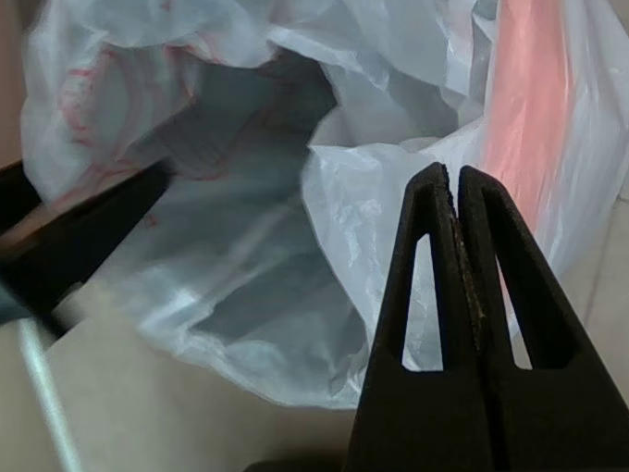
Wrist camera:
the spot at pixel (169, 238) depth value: 34.5 centimetres.
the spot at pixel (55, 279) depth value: 28.2 centimetres.
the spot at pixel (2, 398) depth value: 100.3 centimetres.
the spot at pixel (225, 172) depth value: 37.3 centimetres.
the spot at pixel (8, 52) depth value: 66.5 centimetres.
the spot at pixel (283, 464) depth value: 75.2 centimetres.
